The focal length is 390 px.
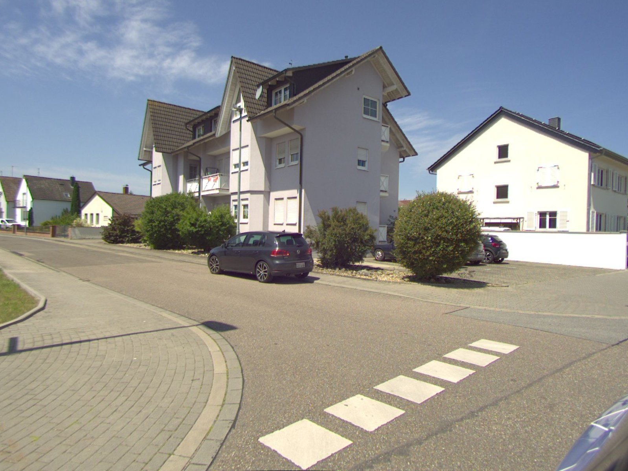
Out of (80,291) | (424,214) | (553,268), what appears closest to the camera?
(80,291)

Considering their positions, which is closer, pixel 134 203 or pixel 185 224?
pixel 185 224

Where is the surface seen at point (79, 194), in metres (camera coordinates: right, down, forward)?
(-37.07, -6.29, 59.25)

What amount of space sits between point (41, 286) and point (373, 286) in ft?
27.2

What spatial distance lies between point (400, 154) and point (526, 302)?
1878cm

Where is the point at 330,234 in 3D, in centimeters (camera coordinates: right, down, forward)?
(57, -4, 1420)

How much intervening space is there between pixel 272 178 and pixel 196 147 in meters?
8.52

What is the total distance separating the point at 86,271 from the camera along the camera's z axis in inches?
496

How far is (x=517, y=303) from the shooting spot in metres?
9.08

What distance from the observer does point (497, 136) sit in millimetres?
29238

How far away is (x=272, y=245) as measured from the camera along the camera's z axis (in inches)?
438

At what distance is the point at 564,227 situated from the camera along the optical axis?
25930 mm

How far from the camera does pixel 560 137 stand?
26228 millimetres

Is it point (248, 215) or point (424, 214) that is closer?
point (424, 214)

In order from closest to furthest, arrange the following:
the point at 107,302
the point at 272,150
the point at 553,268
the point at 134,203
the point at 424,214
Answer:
the point at 107,302 → the point at 424,214 → the point at 553,268 → the point at 272,150 → the point at 134,203

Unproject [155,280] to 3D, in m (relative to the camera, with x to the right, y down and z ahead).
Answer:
(-4.58, 1.24, 11.01)

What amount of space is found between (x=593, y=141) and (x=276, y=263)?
76.8 feet

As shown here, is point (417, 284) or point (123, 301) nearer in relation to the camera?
point (123, 301)

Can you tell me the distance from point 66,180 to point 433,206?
215ft

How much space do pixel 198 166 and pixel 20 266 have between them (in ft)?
54.4

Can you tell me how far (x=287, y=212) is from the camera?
19912 mm

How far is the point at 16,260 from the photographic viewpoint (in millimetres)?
14567

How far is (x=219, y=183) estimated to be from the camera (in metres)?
23.8
